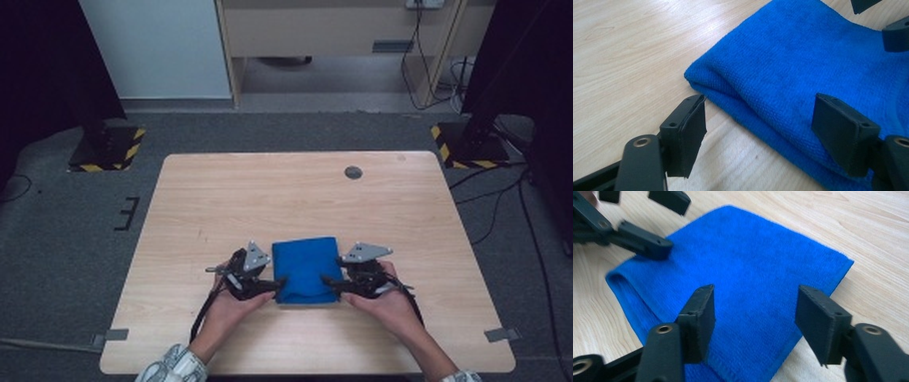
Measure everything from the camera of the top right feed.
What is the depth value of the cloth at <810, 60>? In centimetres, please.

Its depth is about 14.0 centimetres.

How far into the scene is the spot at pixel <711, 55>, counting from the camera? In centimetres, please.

13.0 centimetres from the camera.

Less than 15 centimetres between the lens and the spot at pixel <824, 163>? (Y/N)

Y

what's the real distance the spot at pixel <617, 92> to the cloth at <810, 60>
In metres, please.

The distance is about 0.166 metres.

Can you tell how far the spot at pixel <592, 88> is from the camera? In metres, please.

Looks like 0.151 metres.

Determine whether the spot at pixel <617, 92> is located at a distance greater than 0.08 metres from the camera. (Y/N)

Y

